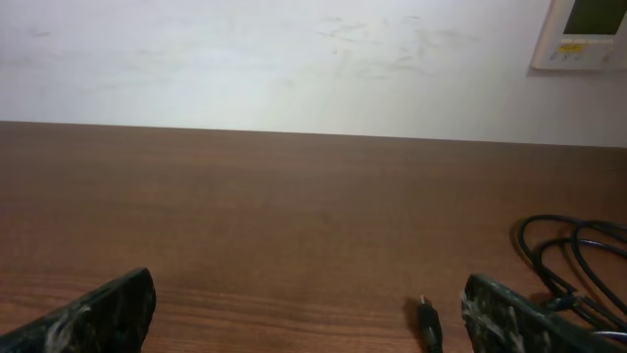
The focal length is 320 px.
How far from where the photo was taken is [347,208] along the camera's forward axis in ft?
1.359

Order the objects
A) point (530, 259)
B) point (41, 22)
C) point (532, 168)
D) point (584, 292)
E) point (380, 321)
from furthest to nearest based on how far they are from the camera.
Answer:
point (41, 22)
point (532, 168)
point (530, 259)
point (584, 292)
point (380, 321)

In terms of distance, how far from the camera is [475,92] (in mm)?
564

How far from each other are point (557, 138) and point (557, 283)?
15.79 inches

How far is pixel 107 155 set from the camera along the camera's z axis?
1.762 ft

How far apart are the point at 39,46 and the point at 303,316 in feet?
2.234

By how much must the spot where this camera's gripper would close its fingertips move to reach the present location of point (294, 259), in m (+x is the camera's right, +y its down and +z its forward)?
(-0.017, 0.054, 0.242)

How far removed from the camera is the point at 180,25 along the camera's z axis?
545 mm

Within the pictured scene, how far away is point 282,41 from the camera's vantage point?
21.50 inches

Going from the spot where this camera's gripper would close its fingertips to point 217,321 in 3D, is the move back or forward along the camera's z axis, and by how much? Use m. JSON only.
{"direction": "forward", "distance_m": 0.177}

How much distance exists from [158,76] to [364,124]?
0.399 metres

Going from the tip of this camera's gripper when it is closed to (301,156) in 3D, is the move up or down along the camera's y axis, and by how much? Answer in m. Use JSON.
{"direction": "up", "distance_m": 0.067}

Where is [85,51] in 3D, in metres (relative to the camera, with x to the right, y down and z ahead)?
(-0.414, -0.227, 0.579)

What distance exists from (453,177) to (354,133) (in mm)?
207

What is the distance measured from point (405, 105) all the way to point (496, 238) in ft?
0.984

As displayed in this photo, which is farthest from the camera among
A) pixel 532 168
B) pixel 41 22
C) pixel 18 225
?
pixel 41 22

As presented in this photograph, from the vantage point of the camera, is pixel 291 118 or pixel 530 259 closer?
pixel 530 259

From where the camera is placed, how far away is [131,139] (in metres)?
0.594

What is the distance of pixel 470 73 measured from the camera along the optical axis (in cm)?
54.8

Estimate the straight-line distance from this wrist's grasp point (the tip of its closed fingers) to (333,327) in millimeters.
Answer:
199

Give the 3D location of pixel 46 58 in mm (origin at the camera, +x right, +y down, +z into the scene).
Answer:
(-495, -219, 590)

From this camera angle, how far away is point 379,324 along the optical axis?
0.889 feet

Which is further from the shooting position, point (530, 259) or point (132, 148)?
point (132, 148)

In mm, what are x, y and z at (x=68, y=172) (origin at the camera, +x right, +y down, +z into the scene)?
(-375, -5, 487)

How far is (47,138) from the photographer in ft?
1.946

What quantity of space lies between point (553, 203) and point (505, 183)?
64 mm

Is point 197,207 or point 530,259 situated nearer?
point 530,259
